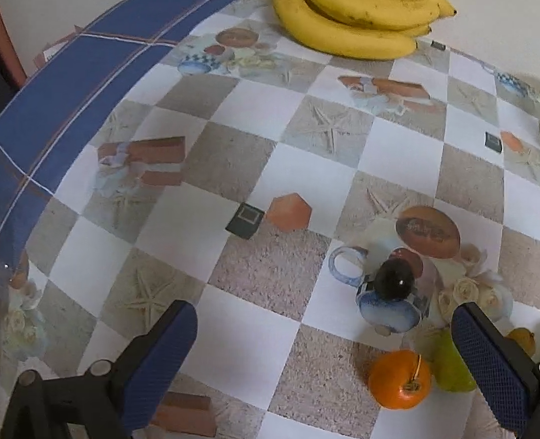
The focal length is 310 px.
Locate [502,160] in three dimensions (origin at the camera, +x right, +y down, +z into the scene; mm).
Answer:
(215, -56, 223)

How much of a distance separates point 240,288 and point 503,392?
0.524ft

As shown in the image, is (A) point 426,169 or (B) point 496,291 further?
(A) point 426,169

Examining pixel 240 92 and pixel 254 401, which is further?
pixel 240 92

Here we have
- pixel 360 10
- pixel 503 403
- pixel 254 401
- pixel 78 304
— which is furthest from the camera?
pixel 360 10

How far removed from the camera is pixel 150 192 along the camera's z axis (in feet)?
0.749

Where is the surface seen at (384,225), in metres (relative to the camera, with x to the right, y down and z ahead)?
(0.081, 0.005, 0.206)

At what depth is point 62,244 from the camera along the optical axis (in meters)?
0.214

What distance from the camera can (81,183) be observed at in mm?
238

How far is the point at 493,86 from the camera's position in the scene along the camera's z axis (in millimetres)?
273

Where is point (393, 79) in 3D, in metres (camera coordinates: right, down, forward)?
(0.123, -0.146, 0.273)

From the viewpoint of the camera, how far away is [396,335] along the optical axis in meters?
0.173

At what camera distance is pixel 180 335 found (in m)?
0.097

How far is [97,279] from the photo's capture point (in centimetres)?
20.0

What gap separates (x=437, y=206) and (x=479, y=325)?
0.494ft

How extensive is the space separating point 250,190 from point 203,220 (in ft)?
0.132

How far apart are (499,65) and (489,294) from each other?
1.061 feet

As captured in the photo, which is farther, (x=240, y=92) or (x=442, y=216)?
(x=240, y=92)

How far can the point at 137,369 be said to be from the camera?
0.234ft

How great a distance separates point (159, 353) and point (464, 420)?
7.62 inches

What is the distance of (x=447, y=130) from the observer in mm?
239

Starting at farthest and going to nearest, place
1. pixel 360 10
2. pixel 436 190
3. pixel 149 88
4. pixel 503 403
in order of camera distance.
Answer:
pixel 149 88, pixel 360 10, pixel 436 190, pixel 503 403

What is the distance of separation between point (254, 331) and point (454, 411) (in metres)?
0.144
